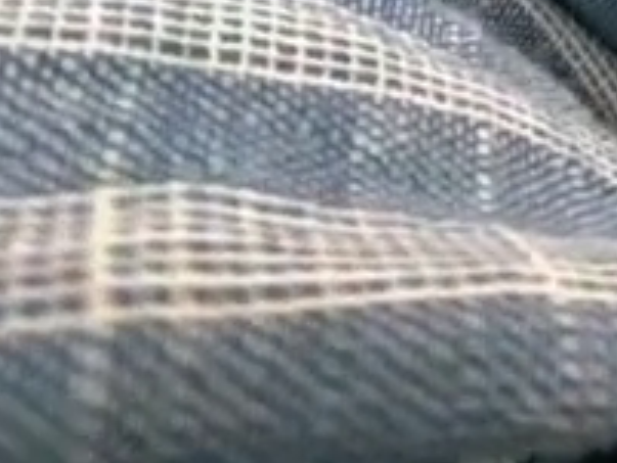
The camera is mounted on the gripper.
viewer distance to the spot at [84, 99] (centimetres)	6.4
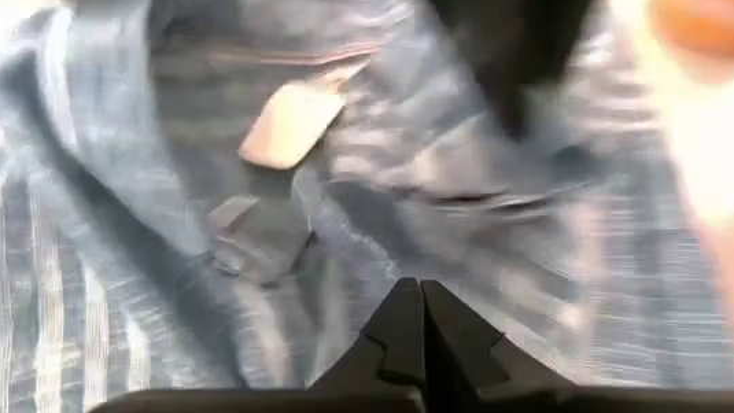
viewer distance to the collar label @ [291, 118] (centimetres)	21.5
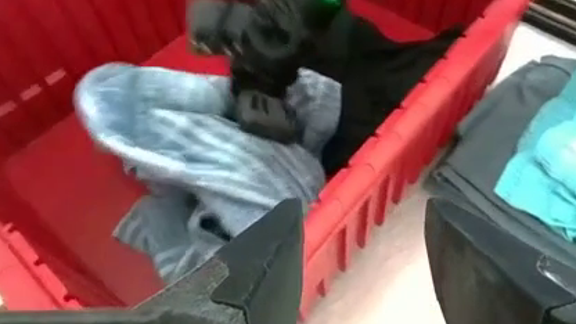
viewer distance to the spot at [67, 193] (centimetres)	52.7
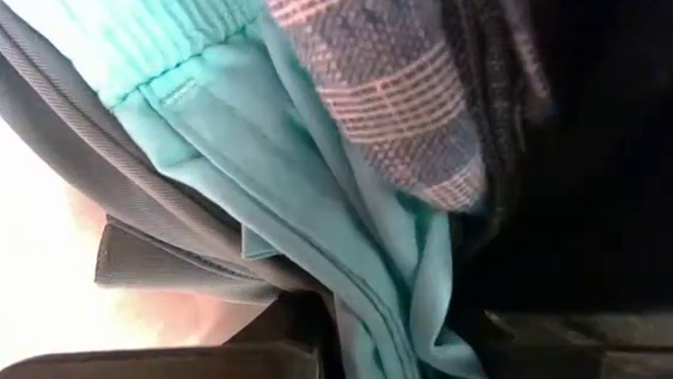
viewer distance to the spot at [209, 160] (centimetres)	7.7
